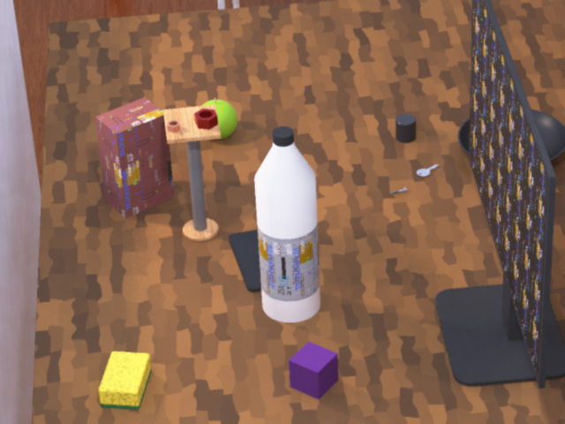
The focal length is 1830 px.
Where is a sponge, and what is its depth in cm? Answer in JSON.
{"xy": [124, 381], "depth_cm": 259.8}
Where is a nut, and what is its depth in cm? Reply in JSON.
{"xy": [206, 118], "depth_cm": 279.6}
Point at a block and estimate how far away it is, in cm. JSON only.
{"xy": [313, 370], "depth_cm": 257.4}
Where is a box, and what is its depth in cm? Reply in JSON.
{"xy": [135, 157], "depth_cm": 293.3}
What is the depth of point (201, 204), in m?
2.902
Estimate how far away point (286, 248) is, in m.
2.664
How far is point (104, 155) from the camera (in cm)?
295.8
